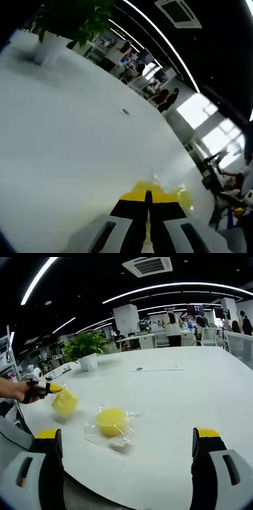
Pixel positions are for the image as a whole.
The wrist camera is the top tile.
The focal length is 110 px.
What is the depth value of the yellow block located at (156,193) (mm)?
Roughly 88 millimetres from the viewpoint.

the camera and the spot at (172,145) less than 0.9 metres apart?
yep

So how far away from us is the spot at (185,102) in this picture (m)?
About 4.980 metres from the camera.

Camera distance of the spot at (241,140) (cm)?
I'd estimate 248.7 centimetres.

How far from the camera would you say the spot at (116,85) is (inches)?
Around 30.1 inches.

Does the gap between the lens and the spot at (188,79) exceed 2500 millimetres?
yep

